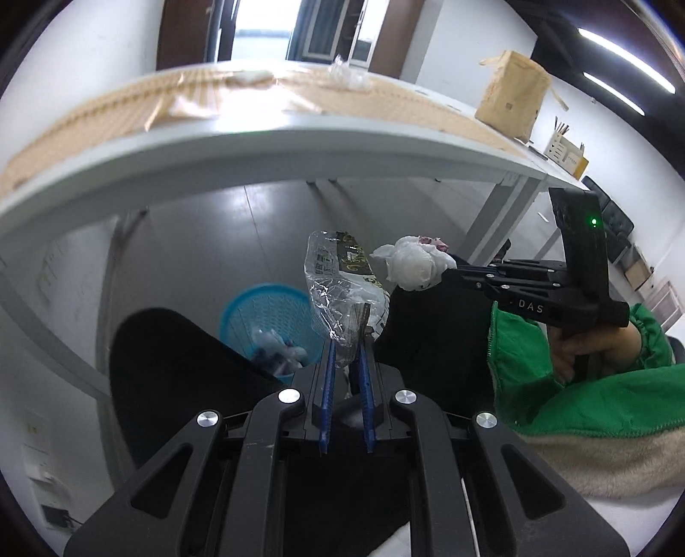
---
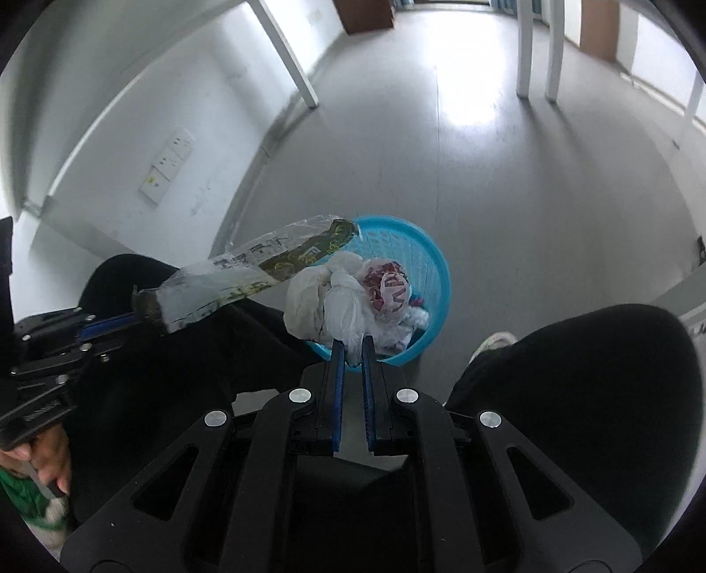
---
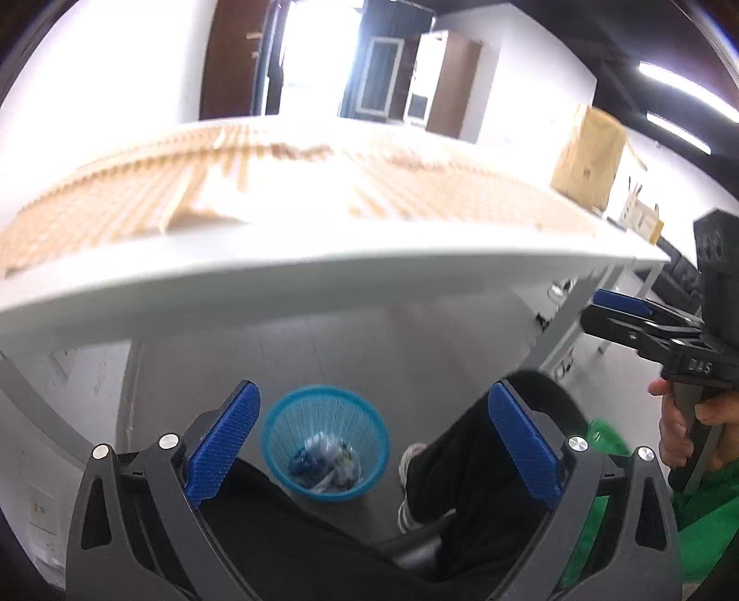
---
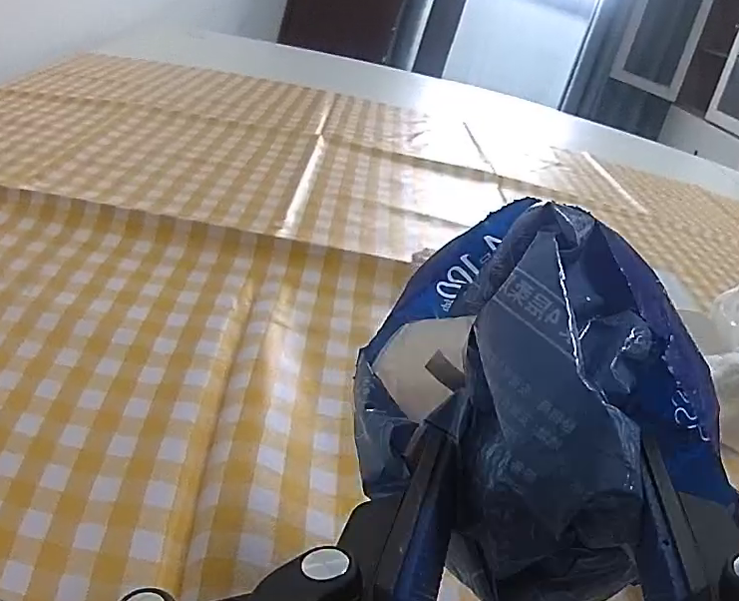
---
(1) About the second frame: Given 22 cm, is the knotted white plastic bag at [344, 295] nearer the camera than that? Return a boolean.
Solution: true
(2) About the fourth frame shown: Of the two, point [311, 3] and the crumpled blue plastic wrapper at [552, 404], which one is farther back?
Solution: point [311, 3]
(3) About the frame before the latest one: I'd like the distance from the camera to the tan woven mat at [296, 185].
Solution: ~23.7 cm
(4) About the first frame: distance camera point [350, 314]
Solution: ~13.8 cm
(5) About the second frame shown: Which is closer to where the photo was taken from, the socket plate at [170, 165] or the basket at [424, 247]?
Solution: the basket
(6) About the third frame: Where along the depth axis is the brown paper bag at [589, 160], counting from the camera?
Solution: ~60.1 cm
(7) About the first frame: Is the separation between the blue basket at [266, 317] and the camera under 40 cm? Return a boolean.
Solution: false
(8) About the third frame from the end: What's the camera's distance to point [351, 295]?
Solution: ~12.6 cm
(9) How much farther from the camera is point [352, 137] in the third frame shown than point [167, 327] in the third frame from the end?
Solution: 45.0 cm
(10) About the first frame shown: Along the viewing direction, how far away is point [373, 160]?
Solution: ~26.0 cm
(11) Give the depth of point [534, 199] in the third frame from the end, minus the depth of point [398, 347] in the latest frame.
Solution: 52.4 cm
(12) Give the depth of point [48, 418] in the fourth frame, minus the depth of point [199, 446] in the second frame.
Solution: 17.2 cm
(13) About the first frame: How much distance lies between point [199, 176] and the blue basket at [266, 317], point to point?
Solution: ~60.5 cm
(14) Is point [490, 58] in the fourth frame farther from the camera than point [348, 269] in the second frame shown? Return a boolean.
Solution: true
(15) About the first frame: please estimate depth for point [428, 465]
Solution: ~5.3 cm
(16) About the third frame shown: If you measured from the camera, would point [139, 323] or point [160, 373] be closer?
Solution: point [139, 323]
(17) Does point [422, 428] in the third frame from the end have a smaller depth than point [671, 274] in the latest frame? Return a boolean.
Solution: true
